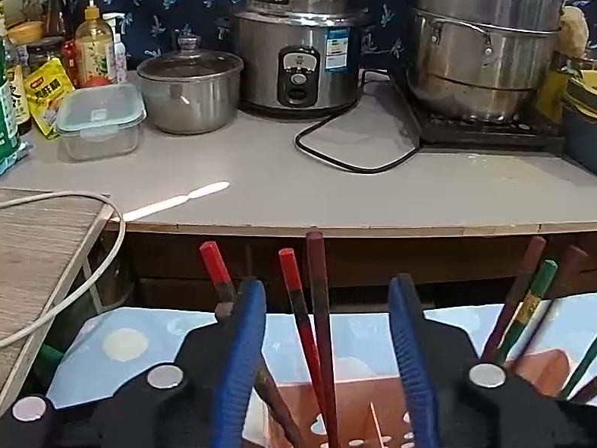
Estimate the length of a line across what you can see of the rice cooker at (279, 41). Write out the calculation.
Actual span ≈ 23.1 cm
Opposite edges: (234, 39), (360, 45)
Span in the image = sqrt((360 - 234)^2 + (45 - 39)^2) = 126 px
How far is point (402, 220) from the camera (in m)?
0.585
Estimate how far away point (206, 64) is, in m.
0.763
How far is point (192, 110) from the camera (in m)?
0.758
